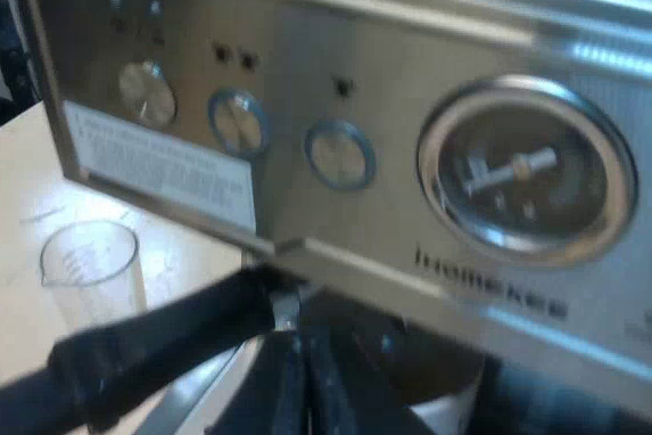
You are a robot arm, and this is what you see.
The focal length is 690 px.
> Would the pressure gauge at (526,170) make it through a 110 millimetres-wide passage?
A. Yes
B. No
A
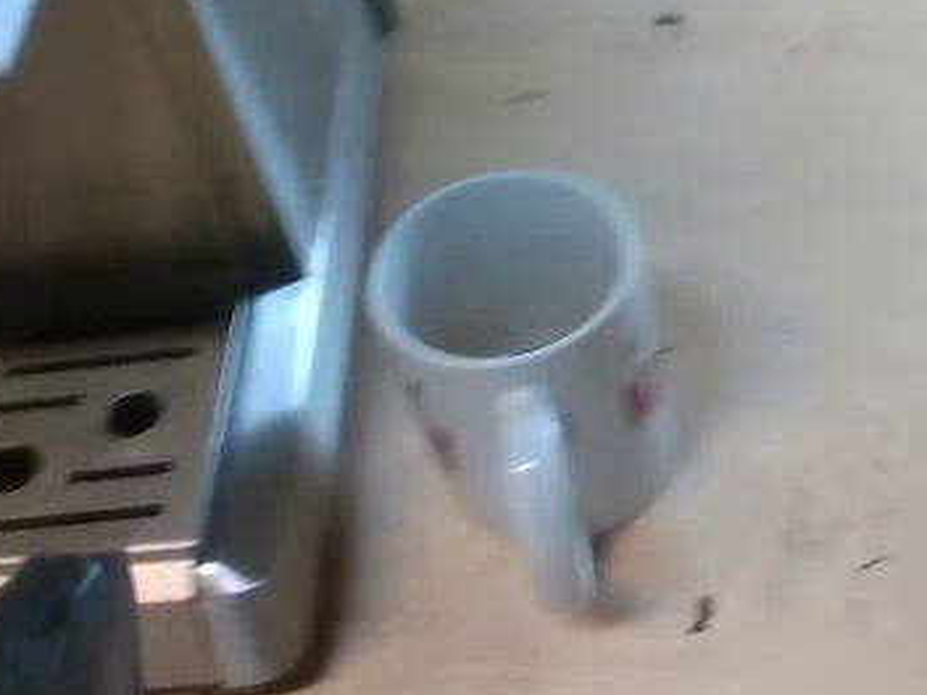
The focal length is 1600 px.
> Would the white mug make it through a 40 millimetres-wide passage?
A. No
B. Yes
A
